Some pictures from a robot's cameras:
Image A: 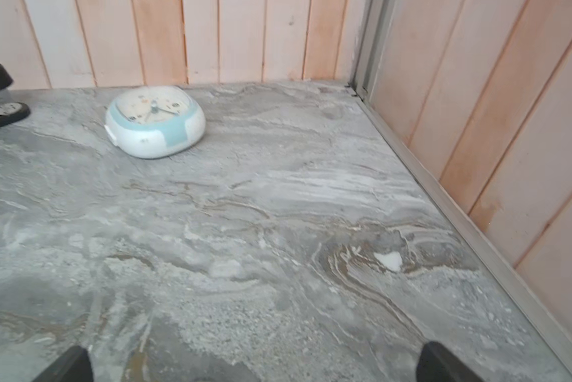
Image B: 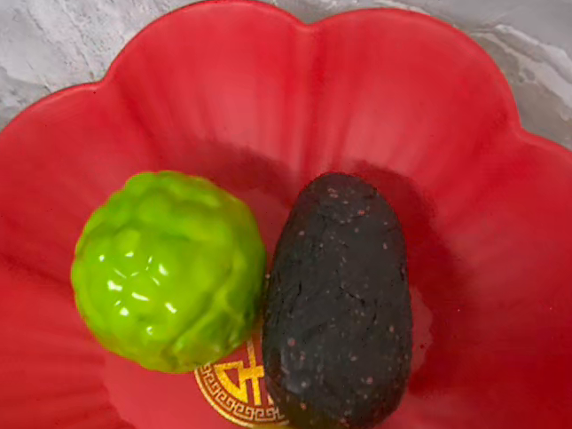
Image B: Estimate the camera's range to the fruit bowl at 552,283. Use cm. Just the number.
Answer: 20.5
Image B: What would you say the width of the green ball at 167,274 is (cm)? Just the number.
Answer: 6.7
